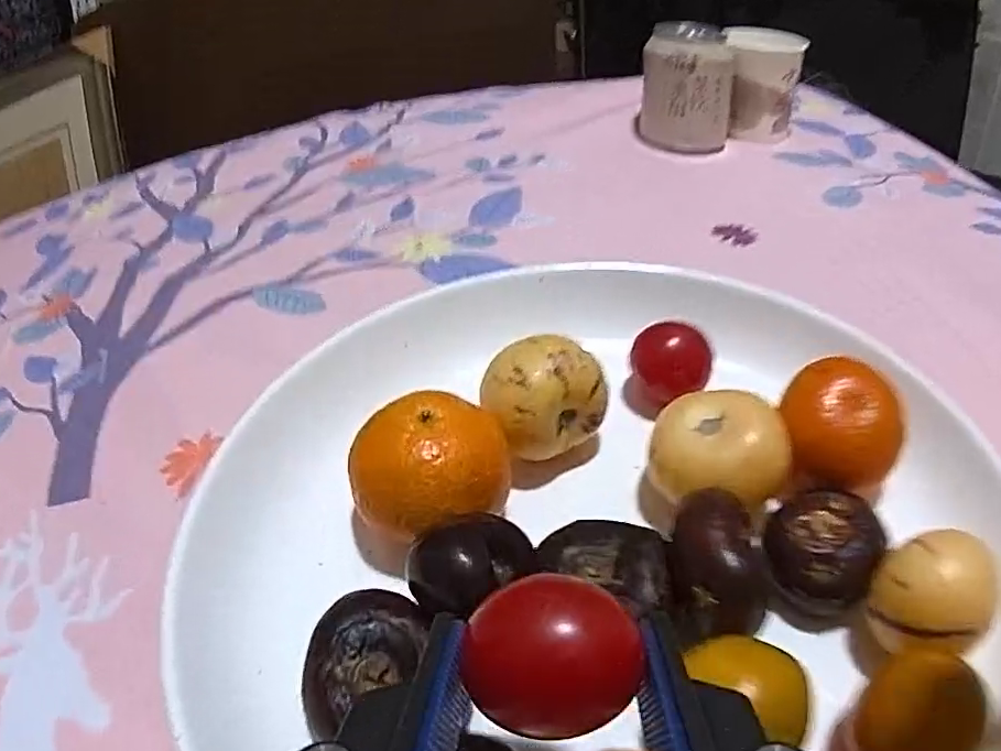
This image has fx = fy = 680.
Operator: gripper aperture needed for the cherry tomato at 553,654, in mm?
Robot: Maybe 29 millimeters.
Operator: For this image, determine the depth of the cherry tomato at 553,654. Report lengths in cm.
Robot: That's 10.3 centimeters.
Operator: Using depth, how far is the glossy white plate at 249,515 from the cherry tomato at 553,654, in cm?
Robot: Somewhere around 12.5 centimeters.
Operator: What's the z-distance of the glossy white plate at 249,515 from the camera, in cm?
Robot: I'd say 18.8 centimeters.
